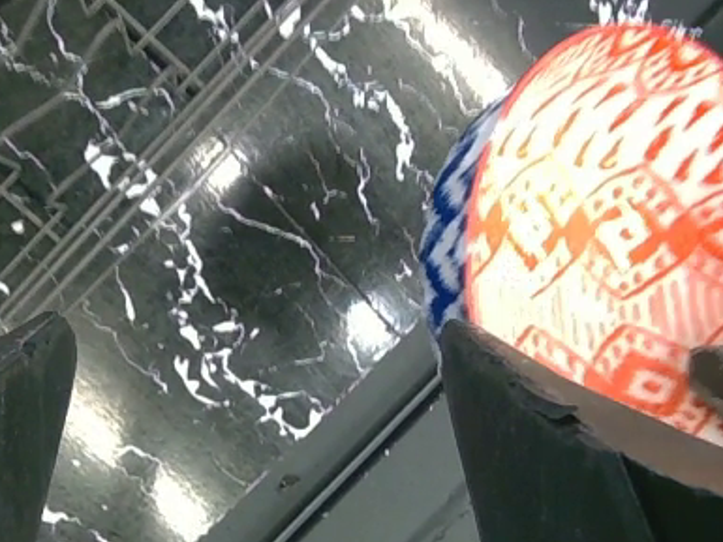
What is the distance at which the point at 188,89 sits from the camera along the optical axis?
392 millimetres

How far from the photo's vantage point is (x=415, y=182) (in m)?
0.435

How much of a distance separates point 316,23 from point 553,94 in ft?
0.830

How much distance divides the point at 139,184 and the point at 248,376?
0.407 ft

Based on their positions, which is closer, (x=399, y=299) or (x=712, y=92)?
(x=712, y=92)

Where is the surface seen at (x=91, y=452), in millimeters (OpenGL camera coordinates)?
(-149, -101, -394)

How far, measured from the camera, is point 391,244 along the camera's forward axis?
43.4cm

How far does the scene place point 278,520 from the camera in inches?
16.96

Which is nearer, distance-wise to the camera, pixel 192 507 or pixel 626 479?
pixel 626 479

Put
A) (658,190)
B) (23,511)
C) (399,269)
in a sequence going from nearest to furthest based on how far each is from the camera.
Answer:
(23,511), (658,190), (399,269)

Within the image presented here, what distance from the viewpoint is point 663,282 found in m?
0.223

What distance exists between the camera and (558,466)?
9.7 centimetres

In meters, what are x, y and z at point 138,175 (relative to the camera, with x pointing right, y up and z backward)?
(-0.122, 0.052, -0.388)

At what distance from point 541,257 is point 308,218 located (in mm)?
222

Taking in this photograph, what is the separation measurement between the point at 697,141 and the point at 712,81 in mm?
19

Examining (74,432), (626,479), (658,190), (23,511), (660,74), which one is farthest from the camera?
(74,432)

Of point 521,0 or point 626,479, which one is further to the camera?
point 521,0

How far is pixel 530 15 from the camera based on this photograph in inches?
17.61

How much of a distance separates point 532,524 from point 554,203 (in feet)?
0.399

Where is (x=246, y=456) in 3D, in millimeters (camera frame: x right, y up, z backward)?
(-66, -106, -420)

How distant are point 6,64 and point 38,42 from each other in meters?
0.021

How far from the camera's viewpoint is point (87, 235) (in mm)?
382

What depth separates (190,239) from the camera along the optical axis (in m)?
0.400
